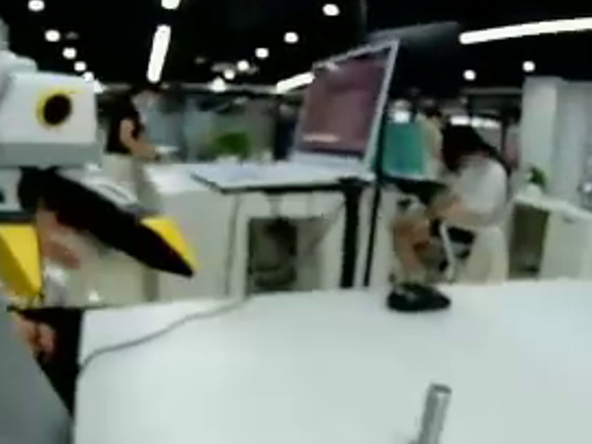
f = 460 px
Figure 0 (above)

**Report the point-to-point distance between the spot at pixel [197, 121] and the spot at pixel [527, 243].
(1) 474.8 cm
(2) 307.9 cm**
(2)

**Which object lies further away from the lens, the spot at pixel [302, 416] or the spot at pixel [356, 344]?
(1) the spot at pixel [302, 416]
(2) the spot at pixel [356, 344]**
(2)

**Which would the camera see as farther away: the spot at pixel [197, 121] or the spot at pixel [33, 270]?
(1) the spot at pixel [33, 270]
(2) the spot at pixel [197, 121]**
(2)

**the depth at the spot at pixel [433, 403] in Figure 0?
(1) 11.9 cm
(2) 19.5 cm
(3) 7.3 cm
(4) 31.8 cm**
(4)

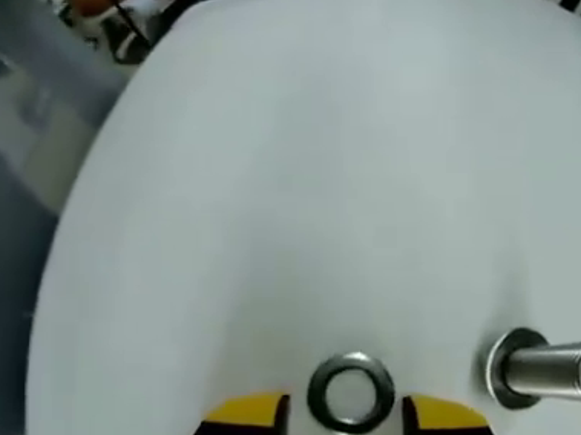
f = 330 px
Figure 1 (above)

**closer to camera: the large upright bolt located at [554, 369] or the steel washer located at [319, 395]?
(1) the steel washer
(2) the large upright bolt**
(2)

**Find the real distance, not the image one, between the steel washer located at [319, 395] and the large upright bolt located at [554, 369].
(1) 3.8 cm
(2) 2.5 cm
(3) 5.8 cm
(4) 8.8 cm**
(4)

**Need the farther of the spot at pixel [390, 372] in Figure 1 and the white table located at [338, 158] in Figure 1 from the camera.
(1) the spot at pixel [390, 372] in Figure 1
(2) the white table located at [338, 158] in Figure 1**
(2)

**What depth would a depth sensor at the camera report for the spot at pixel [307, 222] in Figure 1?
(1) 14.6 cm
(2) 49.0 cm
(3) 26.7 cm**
(1)

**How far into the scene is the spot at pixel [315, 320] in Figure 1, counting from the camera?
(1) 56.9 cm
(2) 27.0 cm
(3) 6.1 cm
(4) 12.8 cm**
(4)

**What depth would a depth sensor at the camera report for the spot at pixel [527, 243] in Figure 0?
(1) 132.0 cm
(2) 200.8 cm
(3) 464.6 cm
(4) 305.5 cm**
(4)

